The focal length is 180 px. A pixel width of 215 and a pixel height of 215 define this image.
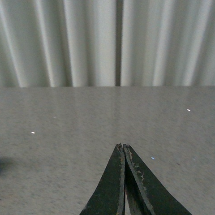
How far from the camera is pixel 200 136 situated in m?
0.411

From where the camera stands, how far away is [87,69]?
2.094ft

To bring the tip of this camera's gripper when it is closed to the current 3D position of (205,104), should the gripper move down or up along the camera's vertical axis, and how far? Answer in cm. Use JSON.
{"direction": "up", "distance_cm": 3.2}

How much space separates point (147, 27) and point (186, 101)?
263mm

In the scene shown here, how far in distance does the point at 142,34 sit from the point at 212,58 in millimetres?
266

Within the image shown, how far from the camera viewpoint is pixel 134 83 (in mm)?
661

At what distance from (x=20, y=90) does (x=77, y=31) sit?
11.04 inches

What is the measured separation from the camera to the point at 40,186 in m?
0.296

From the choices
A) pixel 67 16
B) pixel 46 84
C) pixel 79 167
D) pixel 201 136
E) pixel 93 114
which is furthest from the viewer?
pixel 46 84

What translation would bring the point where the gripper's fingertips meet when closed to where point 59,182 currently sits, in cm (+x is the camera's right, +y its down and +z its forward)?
(-8.7, 10.6, 20.3)

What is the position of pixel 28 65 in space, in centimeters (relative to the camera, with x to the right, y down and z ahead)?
(-27.5, -14.7, 61.5)

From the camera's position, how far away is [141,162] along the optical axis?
8.1cm

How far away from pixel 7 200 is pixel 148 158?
257 millimetres

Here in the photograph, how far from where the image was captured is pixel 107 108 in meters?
0.514

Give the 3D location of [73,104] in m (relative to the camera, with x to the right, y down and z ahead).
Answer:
(-0.103, -0.010, 0.533)

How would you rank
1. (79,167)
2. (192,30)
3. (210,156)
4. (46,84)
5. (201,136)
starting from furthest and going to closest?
(46,84)
(192,30)
(201,136)
(210,156)
(79,167)

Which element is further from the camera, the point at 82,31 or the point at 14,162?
the point at 82,31

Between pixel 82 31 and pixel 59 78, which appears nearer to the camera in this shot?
pixel 82 31

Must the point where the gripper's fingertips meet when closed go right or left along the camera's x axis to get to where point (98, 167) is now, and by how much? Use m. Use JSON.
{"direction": "left", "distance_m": 0.022}

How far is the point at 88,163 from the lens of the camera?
34.0cm

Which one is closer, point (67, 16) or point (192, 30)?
point (67, 16)

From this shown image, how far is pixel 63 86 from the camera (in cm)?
66.6

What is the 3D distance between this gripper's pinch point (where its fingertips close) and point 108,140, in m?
0.301

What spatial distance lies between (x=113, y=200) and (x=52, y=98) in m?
0.537

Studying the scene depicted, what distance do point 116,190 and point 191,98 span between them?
1.888 feet

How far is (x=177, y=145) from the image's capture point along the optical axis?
38.5 centimetres

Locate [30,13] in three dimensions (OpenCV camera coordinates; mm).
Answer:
(-238, -291, 543)
